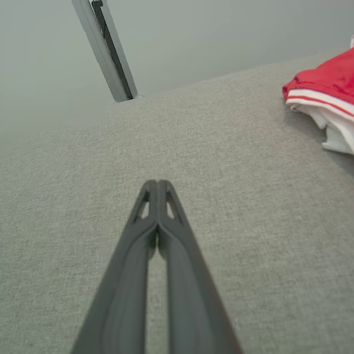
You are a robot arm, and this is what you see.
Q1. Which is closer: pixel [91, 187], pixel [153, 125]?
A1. pixel [91, 187]

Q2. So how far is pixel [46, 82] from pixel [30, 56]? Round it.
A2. 7 cm

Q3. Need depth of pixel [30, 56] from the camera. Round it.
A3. 57 cm

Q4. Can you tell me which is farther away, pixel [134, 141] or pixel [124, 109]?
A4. pixel [124, 109]

